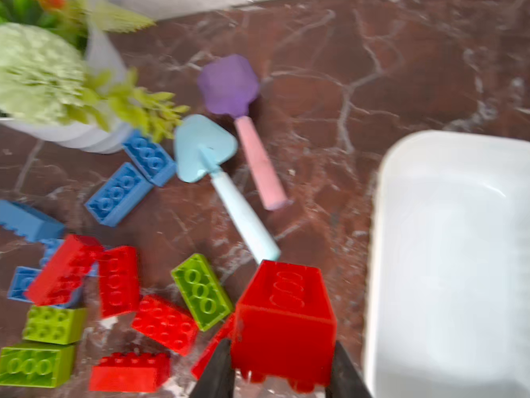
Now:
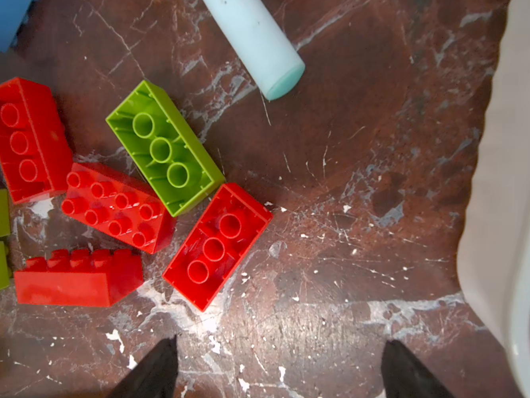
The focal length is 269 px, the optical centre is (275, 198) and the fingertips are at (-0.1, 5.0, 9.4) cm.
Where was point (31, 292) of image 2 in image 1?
[102, 382]
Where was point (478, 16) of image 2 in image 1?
[361, 232]
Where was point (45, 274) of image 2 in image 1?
[113, 368]
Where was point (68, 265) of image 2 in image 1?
[130, 362]
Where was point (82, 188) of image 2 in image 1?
[148, 311]
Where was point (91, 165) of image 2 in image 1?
[153, 296]
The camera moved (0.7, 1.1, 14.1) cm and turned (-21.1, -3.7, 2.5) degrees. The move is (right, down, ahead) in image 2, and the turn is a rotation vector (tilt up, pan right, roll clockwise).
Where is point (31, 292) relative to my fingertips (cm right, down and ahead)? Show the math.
In image 1: (102, 382)
Lens distortion: small
Corrected for the turn = (102, 382) rotated by (21.1, 3.7, -2.5) degrees = (154, 263)
Shift in x = 154 - 31 = 123 px
Pixels from centre = 154 - 275 = -121 px
Depth = (focal length * move right - pixels from centre * move ahead) / shift = (269 * 0.7 - (-121) * 14.1) / 123 = (188.3 - (-1706.1)) / 123 = 1894.4 / 123 = 15.4 cm
Right of the camera: about -14.0 cm
Down from the camera: about 5.0 cm
Offset = (right, down, depth) - fingertips = (-14.0, 5.0, 15.4) - (-0.1, 5.0, 9.4) = (-13.9, 0.0, 6.0) cm
Between the fingers? no
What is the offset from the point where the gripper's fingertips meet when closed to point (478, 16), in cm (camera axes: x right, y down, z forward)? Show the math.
In image 1: (361, 232)
Lens distortion: small, but non-square pixels can throw off triangulation
Estimated depth: about 13.6 cm
Right of the camera: about 10.2 cm
Down from the camera: about -8.6 cm
Offset = (right, down, depth) - fingertips = (10.2, -8.6, 13.6) - (-0.1, 5.0, 9.4) = (10.3, -13.6, 4.2) cm
Between the fingers? no
